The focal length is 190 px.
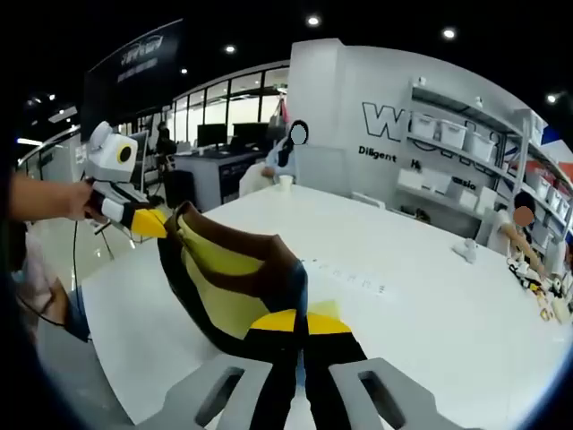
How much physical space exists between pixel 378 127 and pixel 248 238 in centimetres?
258.9

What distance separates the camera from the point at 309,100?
221.5 cm

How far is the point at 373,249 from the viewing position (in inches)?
23.34

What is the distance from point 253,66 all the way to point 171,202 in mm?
3100

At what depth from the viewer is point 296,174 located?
1176 mm

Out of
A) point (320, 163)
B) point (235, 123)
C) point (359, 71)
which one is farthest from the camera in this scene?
point (235, 123)

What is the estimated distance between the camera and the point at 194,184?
2279mm

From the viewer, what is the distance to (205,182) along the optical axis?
215.9 cm

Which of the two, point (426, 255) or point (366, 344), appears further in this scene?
point (426, 255)

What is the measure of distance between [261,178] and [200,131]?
141.0 centimetres

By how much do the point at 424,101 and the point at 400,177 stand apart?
1154 millimetres

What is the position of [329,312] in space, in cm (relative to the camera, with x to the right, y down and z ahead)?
(7.0, 18.5, 36.6)

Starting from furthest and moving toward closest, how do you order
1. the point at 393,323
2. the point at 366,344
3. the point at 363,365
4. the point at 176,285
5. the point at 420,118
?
1. the point at 420,118
2. the point at 393,323
3. the point at 366,344
4. the point at 176,285
5. the point at 363,365

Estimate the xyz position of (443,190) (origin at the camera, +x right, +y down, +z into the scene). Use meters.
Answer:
(1.699, -0.392, 1.685)

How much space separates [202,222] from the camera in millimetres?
158

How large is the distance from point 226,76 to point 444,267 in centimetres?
491.7

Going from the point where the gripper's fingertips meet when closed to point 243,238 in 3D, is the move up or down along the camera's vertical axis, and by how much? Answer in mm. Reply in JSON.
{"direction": "up", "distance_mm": 44}

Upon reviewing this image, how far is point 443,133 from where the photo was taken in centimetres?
127.9

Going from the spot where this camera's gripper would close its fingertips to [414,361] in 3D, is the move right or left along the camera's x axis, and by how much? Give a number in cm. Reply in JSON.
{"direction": "right", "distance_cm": 22.1}

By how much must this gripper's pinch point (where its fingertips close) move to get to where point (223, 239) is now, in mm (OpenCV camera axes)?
(-73, -42, 23)

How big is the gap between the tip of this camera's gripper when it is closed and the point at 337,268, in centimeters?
39.3

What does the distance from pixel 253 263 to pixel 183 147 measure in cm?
525.5

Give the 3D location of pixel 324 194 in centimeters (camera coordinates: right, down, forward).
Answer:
(15.3, -16.1, 102.5)

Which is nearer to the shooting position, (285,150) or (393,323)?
(393,323)

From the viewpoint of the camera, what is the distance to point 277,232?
0.641 metres

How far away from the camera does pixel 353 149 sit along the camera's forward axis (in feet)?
7.797

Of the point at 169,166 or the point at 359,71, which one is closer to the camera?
the point at 359,71
